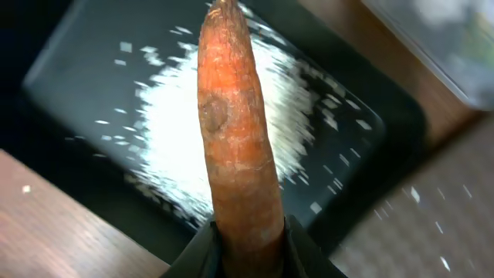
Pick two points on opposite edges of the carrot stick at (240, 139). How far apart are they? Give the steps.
Physical span ≈ 1.9 cm
Endpoints: (204, 146), (267, 135)
Span in the image = √((267 − 204)² + (146 − 135)²) = 64 px
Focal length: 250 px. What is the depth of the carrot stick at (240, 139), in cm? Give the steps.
Depth = focal length × physical span / span in the image = 250 × 1.9 / 64 = 7.4 cm
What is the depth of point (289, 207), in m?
0.208
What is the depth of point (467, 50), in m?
0.174
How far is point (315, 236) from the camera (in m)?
0.200
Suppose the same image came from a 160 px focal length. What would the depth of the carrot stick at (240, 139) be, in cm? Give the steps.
Depth = focal length × physical span / span in the image = 160 × 1.9 / 64 = 4.8 cm
